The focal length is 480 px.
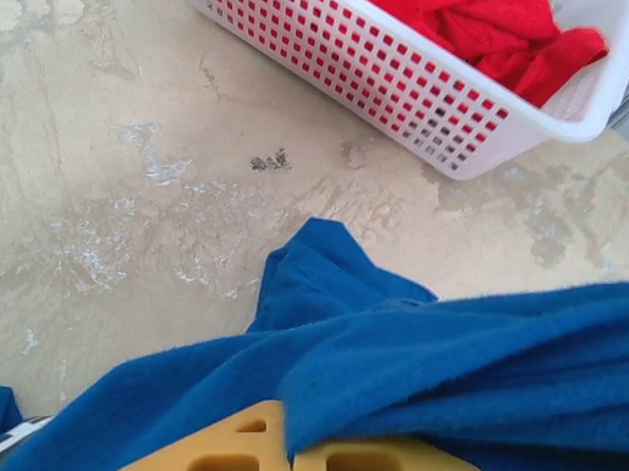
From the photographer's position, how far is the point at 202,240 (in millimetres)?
294

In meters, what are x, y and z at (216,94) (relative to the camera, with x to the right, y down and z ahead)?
(-0.075, -0.107, 0.361)

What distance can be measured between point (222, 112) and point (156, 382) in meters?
0.267

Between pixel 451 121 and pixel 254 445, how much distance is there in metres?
0.295

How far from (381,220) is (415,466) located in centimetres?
28.5

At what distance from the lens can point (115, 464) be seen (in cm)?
12.2

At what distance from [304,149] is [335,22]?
89mm

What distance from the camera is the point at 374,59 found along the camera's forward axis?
32.1 cm

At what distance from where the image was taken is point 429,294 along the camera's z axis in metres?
0.312

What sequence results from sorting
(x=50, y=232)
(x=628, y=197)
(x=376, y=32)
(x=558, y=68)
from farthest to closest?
(x=628, y=197), (x=558, y=68), (x=376, y=32), (x=50, y=232)

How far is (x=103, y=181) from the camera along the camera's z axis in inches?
11.58

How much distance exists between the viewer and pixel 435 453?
69 mm

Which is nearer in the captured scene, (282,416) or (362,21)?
(282,416)

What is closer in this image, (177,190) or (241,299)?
(241,299)

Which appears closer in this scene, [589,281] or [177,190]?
[177,190]

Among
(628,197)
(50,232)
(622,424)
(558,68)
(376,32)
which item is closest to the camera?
(622,424)

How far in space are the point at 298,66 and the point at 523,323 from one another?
1.123 ft

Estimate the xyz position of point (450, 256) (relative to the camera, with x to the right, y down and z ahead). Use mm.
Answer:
(97, 15, 347)

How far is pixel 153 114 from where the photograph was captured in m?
0.333

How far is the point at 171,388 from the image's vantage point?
12.3 cm

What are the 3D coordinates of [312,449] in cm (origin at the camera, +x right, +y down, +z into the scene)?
(0.0, 3.2, 7.0)

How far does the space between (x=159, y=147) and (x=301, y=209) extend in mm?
106

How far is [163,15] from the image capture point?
390 mm
